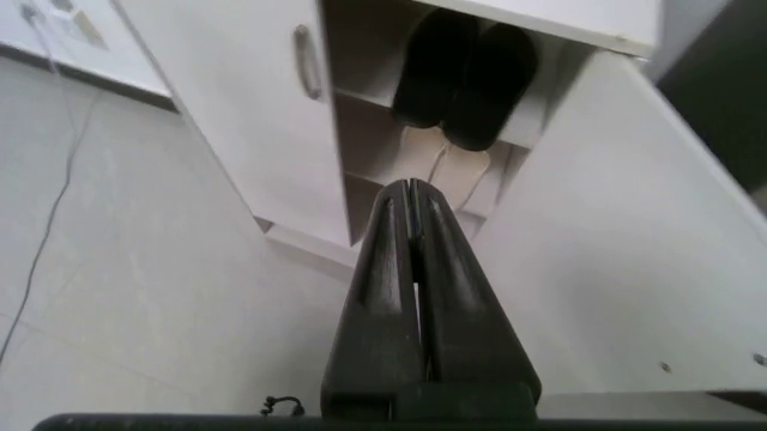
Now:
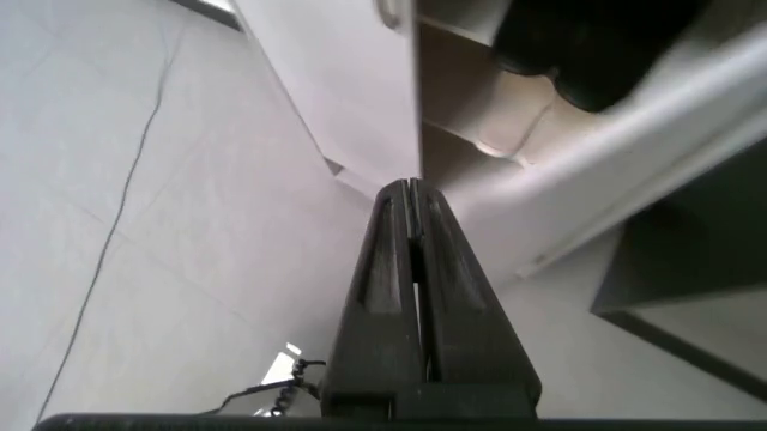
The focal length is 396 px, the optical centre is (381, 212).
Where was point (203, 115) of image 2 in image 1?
[119, 190]
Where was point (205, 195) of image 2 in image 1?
[127, 270]
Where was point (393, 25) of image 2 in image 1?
[315, 96]
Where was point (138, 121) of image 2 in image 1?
[43, 203]
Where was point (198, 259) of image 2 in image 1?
[123, 338]
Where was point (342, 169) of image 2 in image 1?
[272, 225]
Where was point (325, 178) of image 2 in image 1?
[254, 240]
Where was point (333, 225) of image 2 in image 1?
[268, 282]
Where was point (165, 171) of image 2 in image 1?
[79, 251]
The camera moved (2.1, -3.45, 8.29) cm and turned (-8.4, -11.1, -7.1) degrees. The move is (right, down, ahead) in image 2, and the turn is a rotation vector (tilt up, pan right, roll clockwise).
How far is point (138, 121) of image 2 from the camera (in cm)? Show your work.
Match in image 1: (43, 203)
Lens distortion: small
With the camera's turn undone = (43, 203) rotated by (8.4, 11.1, 7.1) degrees = (159, 116)
Disparity in x = 159 - 138 = 21 px
Pixels from centre = 159 - 381 = -222 px
Depth = (focal length * move right - pixels from centre * move ahead) / disparity = (396 * 2.1 - (-222) * 8.29) / 21 = (831.6 - (-1840.38)) / 21 = 2671.98 / 21 = 127.2 cm
